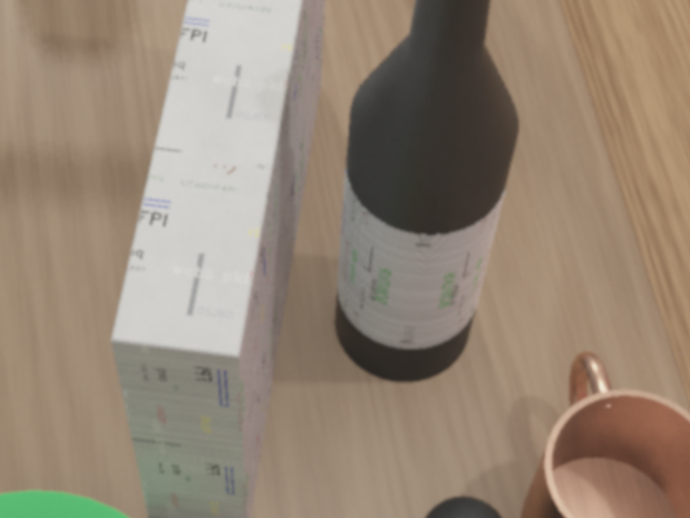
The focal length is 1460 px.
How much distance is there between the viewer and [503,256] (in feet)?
2.760

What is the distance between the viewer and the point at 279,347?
2.639ft

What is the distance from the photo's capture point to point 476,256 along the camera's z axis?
0.704m

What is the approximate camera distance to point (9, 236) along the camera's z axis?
2.738 feet

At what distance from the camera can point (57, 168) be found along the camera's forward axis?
2.823 feet

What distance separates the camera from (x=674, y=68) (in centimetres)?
171.9

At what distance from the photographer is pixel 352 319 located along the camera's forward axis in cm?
76.6

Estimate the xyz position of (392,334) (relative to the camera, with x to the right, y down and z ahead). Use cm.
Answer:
(2.4, 3.9, 75.2)

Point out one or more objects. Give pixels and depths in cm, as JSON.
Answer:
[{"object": "box", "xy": [228, 188], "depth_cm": 62.0}, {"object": "mug", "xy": [617, 492], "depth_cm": 76.4}]

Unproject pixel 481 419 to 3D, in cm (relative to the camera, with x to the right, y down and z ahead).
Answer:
(7.4, 8.6, 78.7)

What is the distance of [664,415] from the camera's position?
0.716 metres
